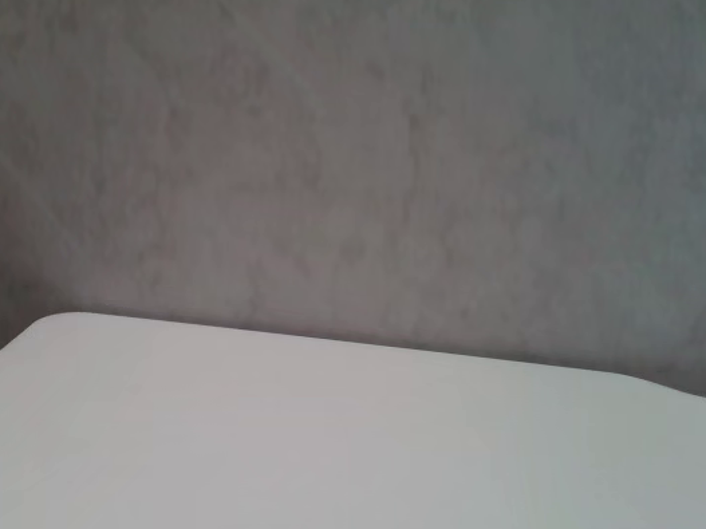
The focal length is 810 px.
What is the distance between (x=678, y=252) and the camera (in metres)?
0.546

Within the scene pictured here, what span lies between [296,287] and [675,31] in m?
0.286

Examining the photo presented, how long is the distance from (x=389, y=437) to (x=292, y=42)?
250 millimetres

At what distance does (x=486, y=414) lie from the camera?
49.4 cm

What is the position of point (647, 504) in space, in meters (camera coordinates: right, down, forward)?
(0.149, 0.122, 0.425)

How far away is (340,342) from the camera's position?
0.569 m

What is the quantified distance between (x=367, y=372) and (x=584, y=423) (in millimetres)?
135

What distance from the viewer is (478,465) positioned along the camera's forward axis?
0.445 meters

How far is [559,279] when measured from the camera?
55.7cm

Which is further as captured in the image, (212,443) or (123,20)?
(123,20)

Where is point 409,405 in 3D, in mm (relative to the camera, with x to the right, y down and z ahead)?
(34, 86, 498)

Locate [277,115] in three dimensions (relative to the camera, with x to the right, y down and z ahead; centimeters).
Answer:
(-4.9, -9.6, 52.7)

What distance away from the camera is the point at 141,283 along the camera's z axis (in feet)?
1.867

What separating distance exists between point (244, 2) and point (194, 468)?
0.283 m

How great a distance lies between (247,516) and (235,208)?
0.230m

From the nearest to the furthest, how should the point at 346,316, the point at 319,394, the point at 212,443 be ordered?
1. the point at 212,443
2. the point at 319,394
3. the point at 346,316

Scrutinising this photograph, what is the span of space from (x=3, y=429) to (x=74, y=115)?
0.213 meters

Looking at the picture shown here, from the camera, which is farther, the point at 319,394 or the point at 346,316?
the point at 346,316

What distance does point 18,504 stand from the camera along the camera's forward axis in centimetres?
36.9

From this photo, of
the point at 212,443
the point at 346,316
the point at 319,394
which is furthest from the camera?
the point at 346,316

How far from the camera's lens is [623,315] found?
1.844 ft

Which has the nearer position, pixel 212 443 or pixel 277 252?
pixel 212 443

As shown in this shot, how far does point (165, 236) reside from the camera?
556 mm
